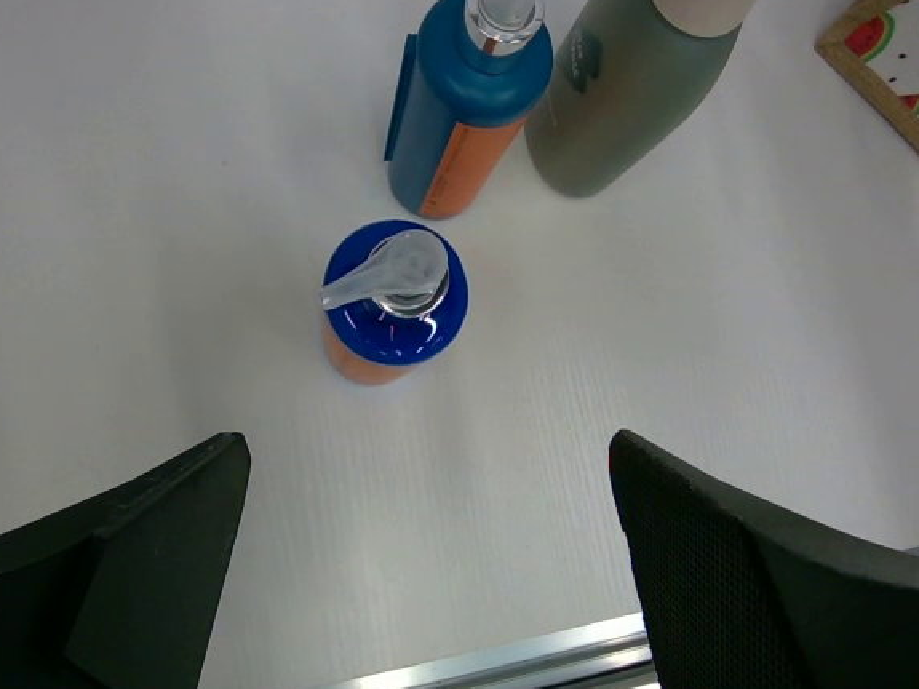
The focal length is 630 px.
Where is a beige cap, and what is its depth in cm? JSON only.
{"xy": [707, 10], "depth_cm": 24.0}
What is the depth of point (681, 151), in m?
0.399
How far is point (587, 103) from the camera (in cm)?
30.6
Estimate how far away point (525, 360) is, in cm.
37.1
